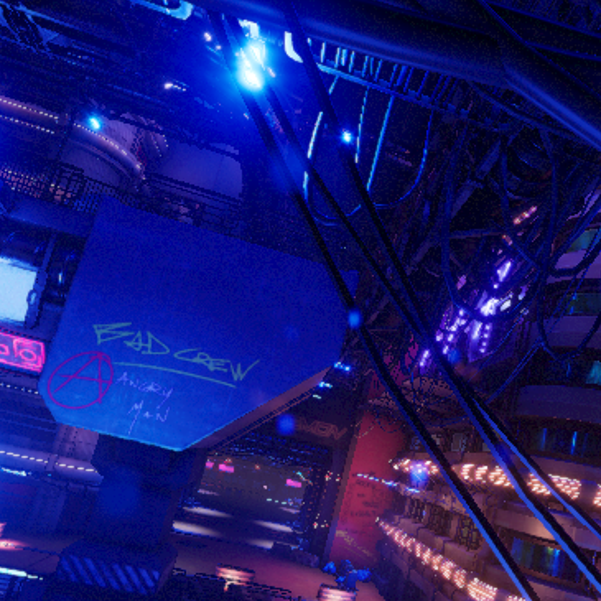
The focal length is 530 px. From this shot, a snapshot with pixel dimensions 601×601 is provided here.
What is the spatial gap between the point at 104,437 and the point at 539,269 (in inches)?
581

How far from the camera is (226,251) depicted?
51.8 ft

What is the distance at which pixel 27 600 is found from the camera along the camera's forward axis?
1507 cm

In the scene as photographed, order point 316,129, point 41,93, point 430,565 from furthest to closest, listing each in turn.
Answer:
point 41,93
point 430,565
point 316,129

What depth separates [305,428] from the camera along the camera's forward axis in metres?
42.5

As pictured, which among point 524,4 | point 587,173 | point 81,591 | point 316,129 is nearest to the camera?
point 316,129

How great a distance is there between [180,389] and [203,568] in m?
21.8

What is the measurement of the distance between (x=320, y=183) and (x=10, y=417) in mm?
37884

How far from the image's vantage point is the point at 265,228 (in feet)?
117

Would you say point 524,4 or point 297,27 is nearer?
point 297,27

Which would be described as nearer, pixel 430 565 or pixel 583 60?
pixel 583 60

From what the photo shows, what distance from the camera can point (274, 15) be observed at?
5.75 ft

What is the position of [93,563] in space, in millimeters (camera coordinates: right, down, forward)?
(-6168, 8032, 15955)

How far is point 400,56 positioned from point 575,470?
20.4 metres

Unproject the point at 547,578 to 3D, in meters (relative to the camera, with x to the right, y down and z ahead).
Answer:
(9.35, 10.55, 17.46)

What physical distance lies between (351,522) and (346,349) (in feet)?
58.9

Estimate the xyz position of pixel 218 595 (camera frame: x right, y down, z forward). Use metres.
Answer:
(-4.15, 15.06, 25.69)

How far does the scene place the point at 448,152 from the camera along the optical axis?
1530 centimetres

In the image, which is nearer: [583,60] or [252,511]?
[583,60]

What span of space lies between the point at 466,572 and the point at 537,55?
931 inches

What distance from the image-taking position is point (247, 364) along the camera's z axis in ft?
48.9

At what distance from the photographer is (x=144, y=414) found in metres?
14.4

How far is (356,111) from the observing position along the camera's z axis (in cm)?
1819
